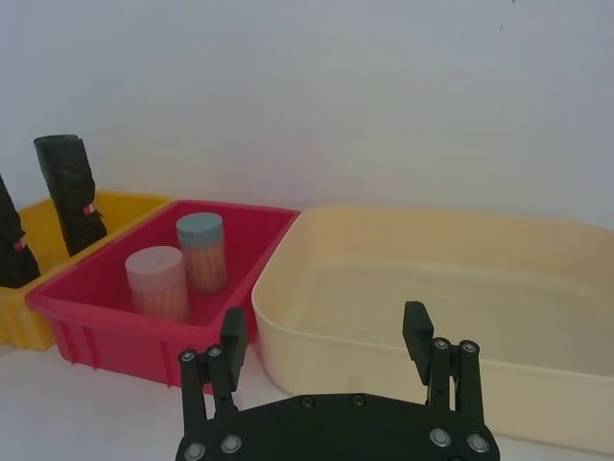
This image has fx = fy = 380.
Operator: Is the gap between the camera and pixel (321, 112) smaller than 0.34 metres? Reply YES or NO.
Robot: NO
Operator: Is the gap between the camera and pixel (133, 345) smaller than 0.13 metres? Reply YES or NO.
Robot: NO
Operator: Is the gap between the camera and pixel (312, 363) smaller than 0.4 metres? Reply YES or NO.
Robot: YES
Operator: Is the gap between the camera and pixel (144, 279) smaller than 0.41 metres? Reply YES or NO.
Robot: YES
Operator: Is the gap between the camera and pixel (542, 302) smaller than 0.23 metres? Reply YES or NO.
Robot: NO
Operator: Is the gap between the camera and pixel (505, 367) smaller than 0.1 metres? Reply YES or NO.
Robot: NO
